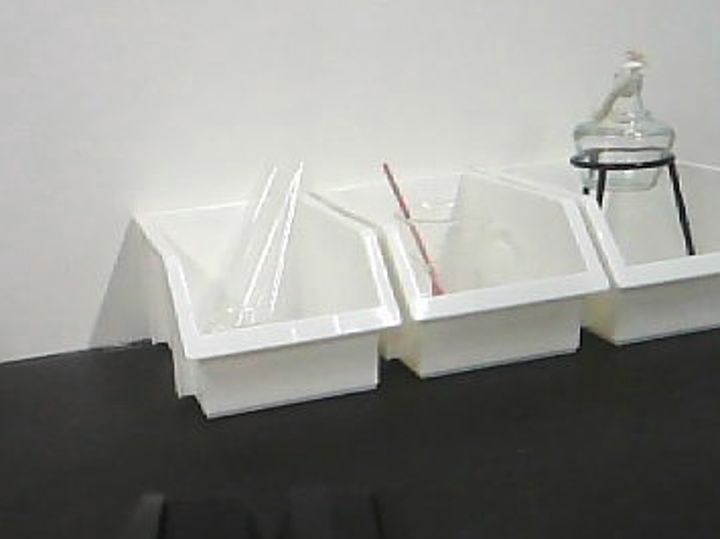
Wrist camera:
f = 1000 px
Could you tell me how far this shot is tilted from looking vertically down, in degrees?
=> 76 degrees.
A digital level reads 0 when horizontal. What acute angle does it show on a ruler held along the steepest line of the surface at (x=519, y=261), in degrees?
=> 76 degrees.
